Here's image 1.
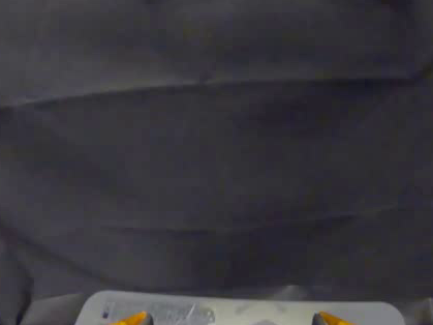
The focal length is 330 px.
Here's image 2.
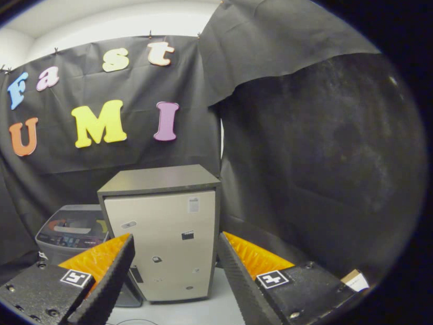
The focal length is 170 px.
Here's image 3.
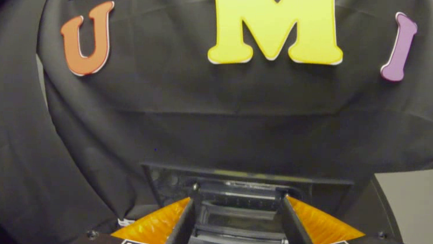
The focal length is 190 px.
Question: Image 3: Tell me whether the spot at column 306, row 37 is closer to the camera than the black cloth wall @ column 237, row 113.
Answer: Yes.

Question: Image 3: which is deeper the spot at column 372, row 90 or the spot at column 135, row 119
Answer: spot at column 135, row 119

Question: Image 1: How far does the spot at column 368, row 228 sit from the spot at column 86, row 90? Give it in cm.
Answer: 55.8

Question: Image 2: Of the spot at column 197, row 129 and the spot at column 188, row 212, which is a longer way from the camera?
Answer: spot at column 197, row 129

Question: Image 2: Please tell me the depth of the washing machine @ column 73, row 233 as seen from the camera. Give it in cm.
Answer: 42.7

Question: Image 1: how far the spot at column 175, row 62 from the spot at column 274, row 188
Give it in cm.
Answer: 27.2

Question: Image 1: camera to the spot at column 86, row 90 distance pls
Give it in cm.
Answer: 41.8

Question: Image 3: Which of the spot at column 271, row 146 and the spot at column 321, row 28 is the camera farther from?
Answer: spot at column 271, row 146

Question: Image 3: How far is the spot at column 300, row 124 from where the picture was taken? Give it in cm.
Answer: 50.2

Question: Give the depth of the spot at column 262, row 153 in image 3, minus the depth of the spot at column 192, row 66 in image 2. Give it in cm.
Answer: -42.0

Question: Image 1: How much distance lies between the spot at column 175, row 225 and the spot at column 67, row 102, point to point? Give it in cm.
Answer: 30.8

